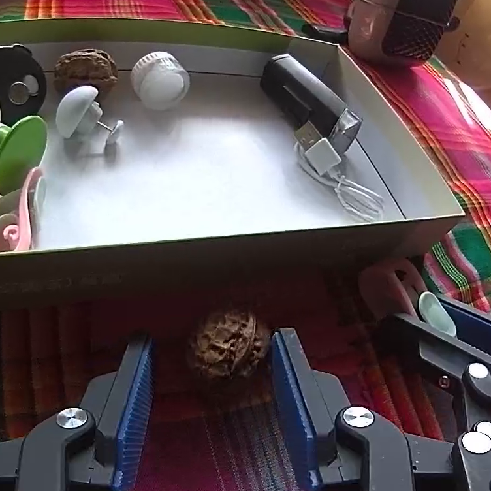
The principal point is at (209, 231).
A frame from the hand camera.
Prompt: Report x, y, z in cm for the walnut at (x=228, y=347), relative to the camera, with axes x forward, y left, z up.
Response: 11.5, -0.5, -3.2

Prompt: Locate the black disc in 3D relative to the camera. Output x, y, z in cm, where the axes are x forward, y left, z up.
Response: 15.8, 9.5, 7.7

